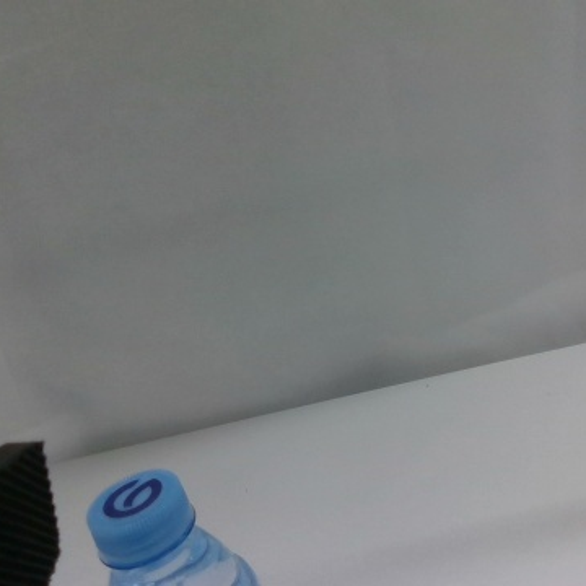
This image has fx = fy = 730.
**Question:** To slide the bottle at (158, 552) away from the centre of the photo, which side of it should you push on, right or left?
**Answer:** right

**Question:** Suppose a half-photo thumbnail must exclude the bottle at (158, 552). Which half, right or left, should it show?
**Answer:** right

